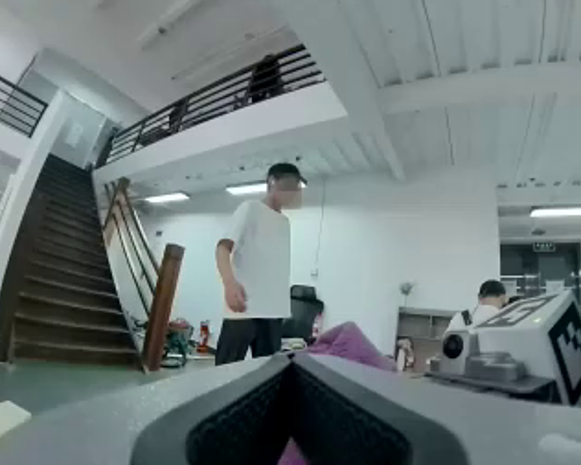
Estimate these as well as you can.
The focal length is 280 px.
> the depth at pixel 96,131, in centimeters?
around 645.6 centimeters
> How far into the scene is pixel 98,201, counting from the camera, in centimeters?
around 444.4 centimeters
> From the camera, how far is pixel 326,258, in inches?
around 124.3 inches
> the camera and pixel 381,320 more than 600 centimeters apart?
no
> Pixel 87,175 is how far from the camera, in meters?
around 4.881 meters
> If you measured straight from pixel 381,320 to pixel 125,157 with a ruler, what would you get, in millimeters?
around 4430 millimeters
